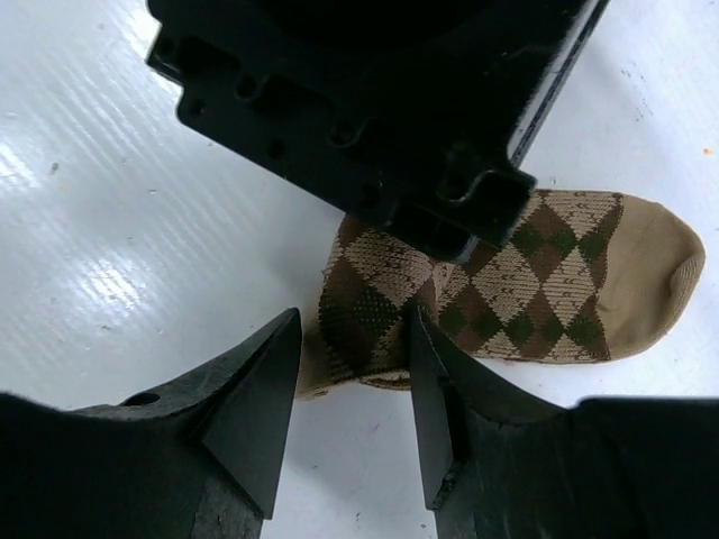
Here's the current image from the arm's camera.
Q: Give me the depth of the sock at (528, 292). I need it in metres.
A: It's roughly 0.191 metres from the lens.
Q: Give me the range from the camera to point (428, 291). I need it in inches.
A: 6.2 inches from the camera.
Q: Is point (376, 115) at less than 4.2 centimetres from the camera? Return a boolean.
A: false
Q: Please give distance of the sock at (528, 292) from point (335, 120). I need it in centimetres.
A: Just about 14.4 centimetres.
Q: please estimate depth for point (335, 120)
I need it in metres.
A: 0.073 metres.
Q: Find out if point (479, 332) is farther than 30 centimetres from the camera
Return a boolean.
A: false
